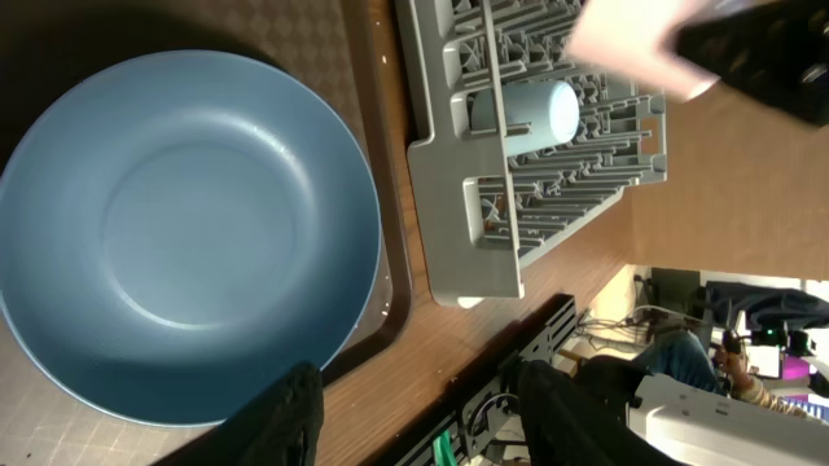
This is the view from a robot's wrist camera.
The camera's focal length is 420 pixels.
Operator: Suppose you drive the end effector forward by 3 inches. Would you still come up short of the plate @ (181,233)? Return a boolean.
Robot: true
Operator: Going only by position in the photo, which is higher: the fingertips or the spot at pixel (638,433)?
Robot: the fingertips
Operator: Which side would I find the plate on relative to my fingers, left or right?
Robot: left
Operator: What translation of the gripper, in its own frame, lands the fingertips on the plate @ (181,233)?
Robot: 5.6 inches to the left, then 1.5 inches down, then 6.1 inches forward
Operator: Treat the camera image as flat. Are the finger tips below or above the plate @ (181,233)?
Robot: below
